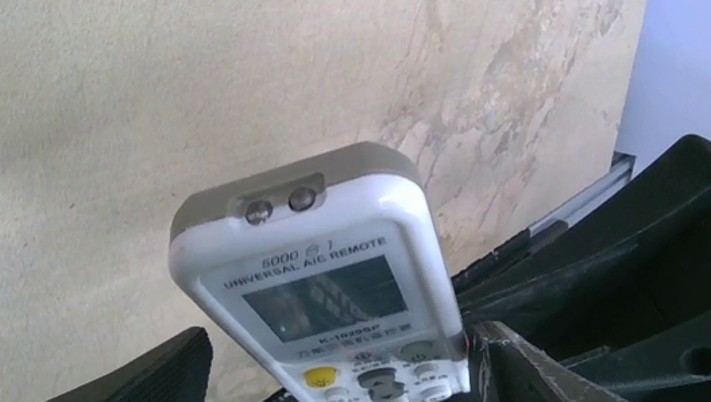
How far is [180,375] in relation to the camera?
124 mm

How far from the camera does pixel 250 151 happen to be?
26.3 centimetres

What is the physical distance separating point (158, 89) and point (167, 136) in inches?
0.73

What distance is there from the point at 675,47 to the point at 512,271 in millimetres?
571

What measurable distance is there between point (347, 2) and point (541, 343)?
0.180 metres

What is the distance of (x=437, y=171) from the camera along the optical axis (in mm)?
387

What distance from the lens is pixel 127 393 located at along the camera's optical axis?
0.099 m

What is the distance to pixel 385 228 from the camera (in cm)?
10.1

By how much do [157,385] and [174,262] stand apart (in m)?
0.027

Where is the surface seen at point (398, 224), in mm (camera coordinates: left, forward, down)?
(-8, 101, 4)

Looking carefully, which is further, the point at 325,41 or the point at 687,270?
the point at 325,41

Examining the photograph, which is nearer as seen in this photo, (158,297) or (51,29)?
(51,29)

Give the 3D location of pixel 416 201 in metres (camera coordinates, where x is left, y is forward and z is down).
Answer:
(-0.011, 0.101, 0.000)

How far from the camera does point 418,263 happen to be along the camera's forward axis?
0.364 ft

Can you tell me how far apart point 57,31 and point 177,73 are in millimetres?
45

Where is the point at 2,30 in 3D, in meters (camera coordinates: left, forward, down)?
(0.105, 0.179, -0.051)

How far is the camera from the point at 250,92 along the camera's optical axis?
254 mm

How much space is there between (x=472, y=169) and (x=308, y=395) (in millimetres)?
301

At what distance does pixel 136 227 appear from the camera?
9.07 inches

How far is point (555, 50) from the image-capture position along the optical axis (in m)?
0.470

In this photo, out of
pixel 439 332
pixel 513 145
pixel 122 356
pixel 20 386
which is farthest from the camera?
pixel 513 145

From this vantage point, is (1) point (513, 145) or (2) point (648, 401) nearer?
(2) point (648, 401)

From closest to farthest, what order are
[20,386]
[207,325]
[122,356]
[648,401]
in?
[648,401], [20,386], [122,356], [207,325]
